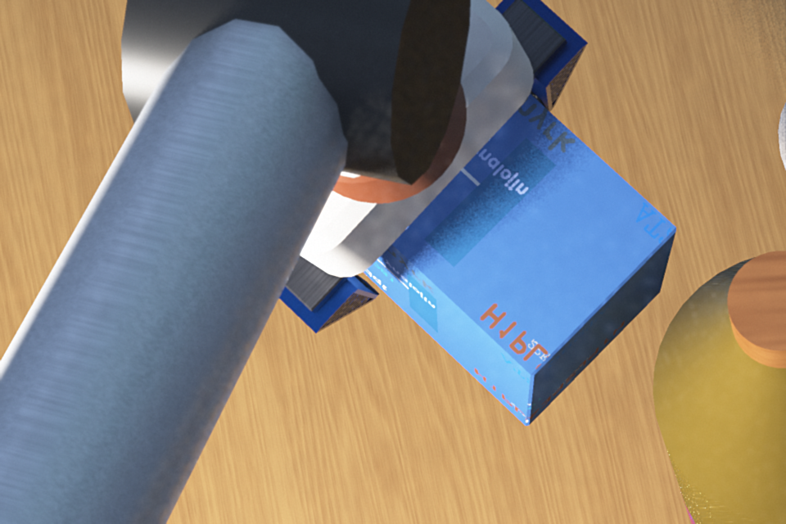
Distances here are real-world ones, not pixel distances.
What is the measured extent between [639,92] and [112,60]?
0.228 metres

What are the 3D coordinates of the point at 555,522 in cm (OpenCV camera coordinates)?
(6.4, 10.2, 111.8)

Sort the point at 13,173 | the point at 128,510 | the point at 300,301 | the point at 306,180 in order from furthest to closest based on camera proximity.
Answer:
the point at 13,173 > the point at 300,301 > the point at 306,180 > the point at 128,510

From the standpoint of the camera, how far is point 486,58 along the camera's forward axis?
75.3 cm

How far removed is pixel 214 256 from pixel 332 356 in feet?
1.893

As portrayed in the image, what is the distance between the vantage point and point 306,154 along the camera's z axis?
60.7 centimetres

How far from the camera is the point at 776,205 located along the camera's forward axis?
1.146m

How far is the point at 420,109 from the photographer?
636 mm

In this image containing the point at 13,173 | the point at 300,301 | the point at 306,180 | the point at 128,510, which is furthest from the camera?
the point at 13,173

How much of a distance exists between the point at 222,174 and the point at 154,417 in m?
0.058

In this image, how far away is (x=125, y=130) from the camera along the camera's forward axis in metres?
1.212

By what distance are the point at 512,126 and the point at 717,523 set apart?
143 mm

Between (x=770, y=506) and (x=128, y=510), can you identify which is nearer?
(x=128, y=510)

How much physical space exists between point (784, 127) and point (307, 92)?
524 mm

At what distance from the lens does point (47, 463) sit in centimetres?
54.8

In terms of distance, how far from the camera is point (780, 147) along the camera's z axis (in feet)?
3.652

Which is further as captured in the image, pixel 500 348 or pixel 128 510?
pixel 500 348

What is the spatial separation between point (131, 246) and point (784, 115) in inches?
22.43

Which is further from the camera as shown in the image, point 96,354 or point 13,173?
point 13,173

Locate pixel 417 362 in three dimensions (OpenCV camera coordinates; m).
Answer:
(0.010, 0.041, 1.151)

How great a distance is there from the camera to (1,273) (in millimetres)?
1199

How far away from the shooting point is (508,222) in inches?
34.34

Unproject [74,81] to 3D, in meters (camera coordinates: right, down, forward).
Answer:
(-0.137, -0.078, 1.224)
